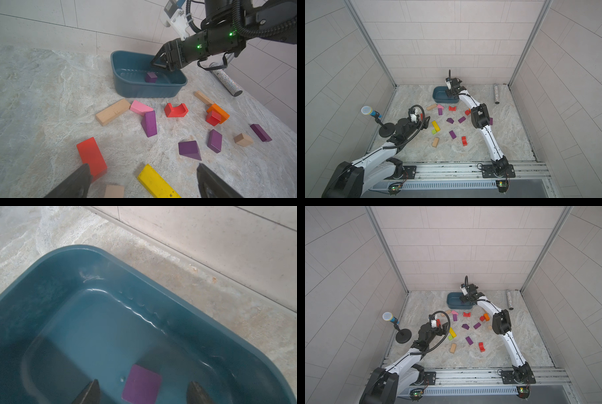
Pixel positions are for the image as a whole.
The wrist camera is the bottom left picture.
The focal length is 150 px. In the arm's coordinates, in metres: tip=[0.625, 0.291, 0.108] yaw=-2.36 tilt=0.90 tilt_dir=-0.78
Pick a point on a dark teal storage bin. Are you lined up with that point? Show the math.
Dark teal storage bin: at (6, 323)
Where the gripper would land if it went straight down: (144, 383)
Error right in the image ≈ -0.134 m
Error up in the image ≈ 0.047 m
Image right, in the arm's axes = (cos(yaw), sin(yaw)) = (cos(-2.36), sin(-2.36)) = (-0.710, -0.704)
Image up, in the arm's axes = (-sin(yaw), cos(yaw)) = (0.704, -0.710)
Move = error right · image right + error up · image up = -0.134 · (-0.710, -0.704) + 0.047 · (0.704, -0.710) = (0.128, 0.061) m
New position = tip + move = (0.625, 0.291) + (0.128, 0.061) = (0.753, 0.352) m
Length of the move = √(0.128² + 0.061²) = 0.142 m
Lined up (within 0.02 m)? 0.142 ≥ 0.02, so no
